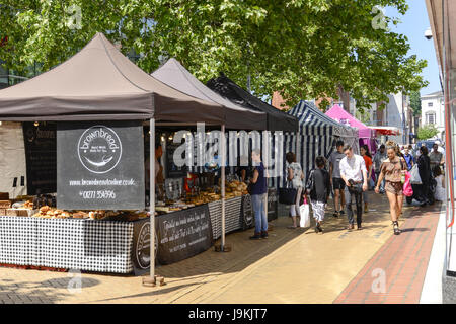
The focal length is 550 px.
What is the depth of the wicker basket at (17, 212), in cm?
874.6
